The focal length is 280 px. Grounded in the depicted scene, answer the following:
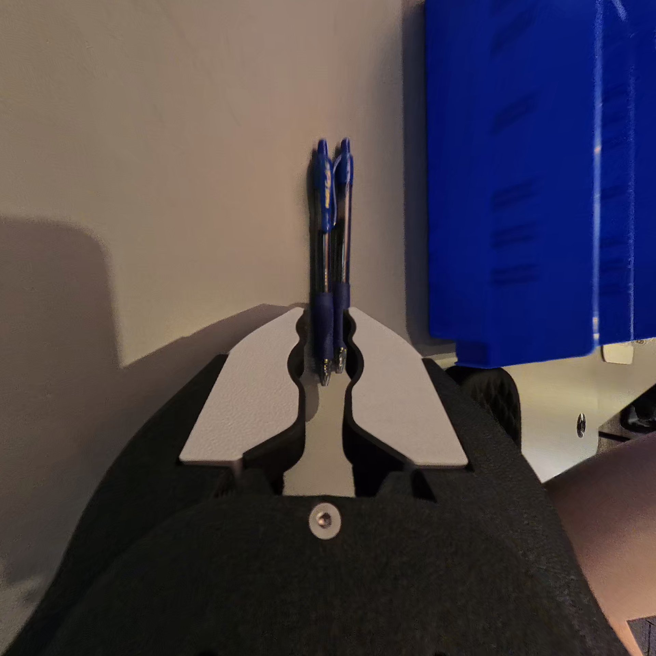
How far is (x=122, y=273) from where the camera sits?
0.114 m

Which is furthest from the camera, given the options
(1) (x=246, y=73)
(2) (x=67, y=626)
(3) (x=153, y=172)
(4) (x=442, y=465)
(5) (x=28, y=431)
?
(1) (x=246, y=73)

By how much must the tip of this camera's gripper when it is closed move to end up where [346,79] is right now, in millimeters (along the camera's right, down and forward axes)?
(13, -151, 32)

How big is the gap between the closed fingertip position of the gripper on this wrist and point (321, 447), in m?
0.083

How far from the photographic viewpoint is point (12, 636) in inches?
3.85

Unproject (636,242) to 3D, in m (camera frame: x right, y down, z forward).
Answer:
(0.286, -0.079, 0.255)

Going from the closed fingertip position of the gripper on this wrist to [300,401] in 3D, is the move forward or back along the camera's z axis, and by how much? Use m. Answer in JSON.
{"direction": "back", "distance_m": 0.066}

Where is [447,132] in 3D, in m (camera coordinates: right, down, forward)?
(0.086, -0.141, 0.198)

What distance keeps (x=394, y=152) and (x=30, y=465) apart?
0.840ft

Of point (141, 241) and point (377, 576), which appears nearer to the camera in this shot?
point (377, 576)

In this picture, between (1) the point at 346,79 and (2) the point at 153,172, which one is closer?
(2) the point at 153,172

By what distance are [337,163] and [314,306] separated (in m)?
0.088

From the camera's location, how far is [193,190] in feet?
0.421

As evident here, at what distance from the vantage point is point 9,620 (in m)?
0.097

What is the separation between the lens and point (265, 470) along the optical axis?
2.71 inches

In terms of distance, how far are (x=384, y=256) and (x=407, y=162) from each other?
77 mm

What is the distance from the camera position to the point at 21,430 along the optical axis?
0.323ft

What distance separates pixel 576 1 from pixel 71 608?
26.6cm

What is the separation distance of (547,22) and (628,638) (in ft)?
1.205

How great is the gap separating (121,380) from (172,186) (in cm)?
8.7

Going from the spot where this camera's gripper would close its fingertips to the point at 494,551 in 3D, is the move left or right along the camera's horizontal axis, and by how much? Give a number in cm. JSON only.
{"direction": "right", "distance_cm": 2.9}

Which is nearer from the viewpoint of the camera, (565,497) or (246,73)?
(246,73)

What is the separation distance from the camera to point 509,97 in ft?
0.520

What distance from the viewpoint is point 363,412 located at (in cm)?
7.5

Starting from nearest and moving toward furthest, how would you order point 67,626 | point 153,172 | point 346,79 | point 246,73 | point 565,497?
1. point 67,626
2. point 153,172
3. point 246,73
4. point 346,79
5. point 565,497

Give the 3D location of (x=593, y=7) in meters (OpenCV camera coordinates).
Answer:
(0.120, -0.145, 0.124)

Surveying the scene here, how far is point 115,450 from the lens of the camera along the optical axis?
113 mm
